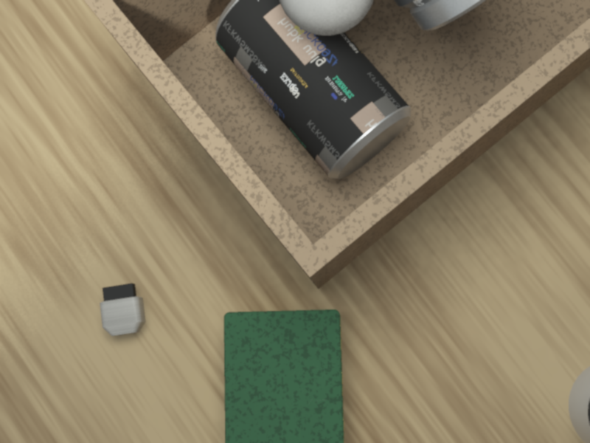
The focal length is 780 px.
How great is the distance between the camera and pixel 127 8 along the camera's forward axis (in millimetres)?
447

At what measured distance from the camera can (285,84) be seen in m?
0.47

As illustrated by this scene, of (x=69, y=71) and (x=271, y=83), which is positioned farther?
(x=69, y=71)

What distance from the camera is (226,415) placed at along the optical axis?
0.46m

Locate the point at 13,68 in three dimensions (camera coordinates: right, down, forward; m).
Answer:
(-0.197, -0.107, 0.544)

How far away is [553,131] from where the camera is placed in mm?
513

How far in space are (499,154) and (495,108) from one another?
12.3 cm

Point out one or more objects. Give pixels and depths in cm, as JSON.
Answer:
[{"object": "can", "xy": [313, 85], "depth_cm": 45.8}, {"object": "plug", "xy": [122, 310], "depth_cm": 49.8}]

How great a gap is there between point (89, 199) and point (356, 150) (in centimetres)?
19.1

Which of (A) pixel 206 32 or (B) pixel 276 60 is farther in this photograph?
(A) pixel 206 32

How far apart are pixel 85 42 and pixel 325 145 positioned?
0.20m

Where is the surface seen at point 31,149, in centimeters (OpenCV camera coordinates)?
(-18.1, -4.9, 53.5)

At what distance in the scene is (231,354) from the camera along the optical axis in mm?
469

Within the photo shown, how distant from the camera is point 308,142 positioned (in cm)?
47.3

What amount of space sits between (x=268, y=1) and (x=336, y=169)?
108 mm

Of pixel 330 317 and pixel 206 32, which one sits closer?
pixel 330 317

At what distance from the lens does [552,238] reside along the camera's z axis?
504mm

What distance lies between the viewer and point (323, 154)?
18.41 inches
